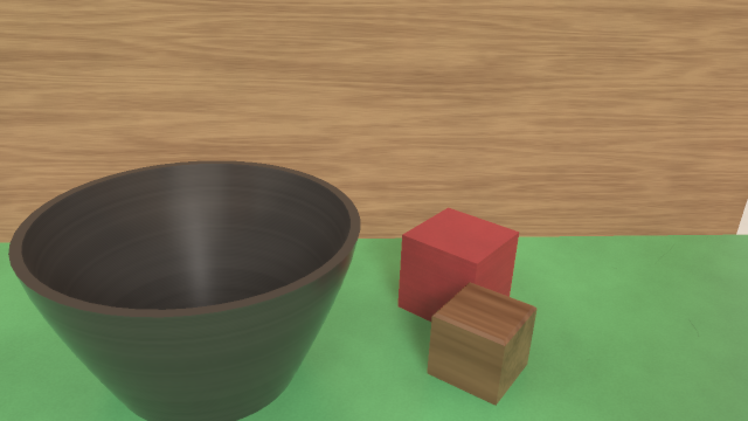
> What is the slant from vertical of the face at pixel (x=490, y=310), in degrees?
90
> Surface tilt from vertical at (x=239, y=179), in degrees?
13
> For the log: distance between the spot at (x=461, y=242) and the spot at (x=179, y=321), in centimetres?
11.9
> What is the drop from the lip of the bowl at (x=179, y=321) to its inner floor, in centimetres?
5.4
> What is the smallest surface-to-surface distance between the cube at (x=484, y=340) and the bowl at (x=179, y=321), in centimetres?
3.2
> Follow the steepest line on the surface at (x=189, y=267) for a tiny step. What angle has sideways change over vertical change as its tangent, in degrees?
23
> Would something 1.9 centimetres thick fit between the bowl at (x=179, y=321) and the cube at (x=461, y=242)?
Yes.
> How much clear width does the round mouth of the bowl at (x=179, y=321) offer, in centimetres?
9.7
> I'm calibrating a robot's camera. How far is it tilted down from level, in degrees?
26
